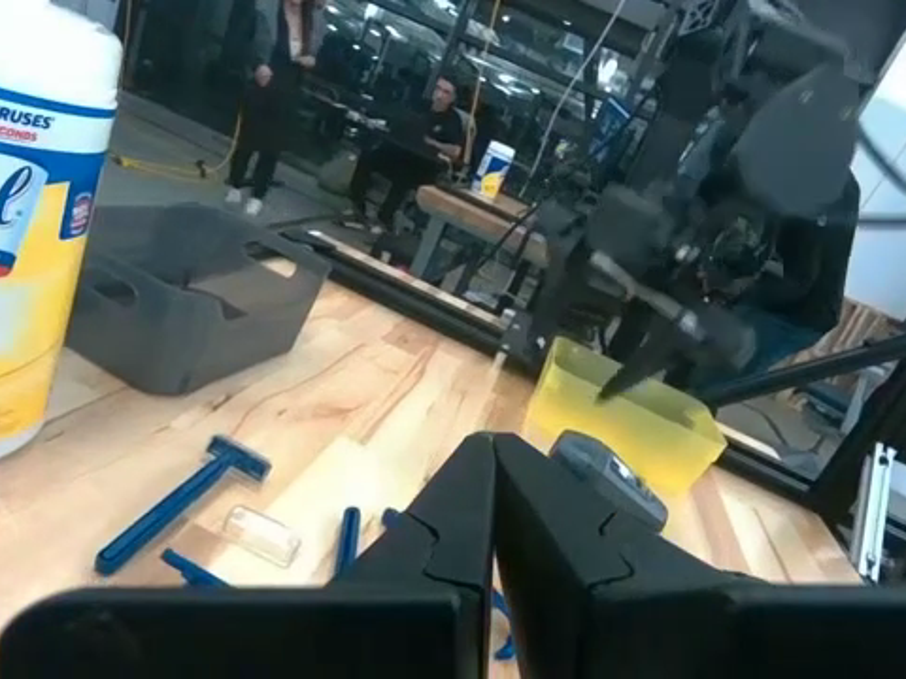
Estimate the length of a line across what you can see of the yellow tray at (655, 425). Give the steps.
Real span ≈ 18.4 cm
Edge pixels: (538, 386), (717, 457)
Span in the image = sqrt((717 - 538)^2 + (457 - 386)^2) = 193 px
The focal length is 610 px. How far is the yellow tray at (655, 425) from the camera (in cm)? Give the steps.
Depth = focal length * real span / span in the image = 610 * 18.4 / 193 = 58.2 cm
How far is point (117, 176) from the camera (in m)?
3.164
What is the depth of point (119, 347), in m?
0.386
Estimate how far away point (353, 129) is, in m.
3.683
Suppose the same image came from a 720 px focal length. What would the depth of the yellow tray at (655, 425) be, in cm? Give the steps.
Depth = focal length * real span / span in the image = 720 * 18.4 / 193 = 68.6 cm
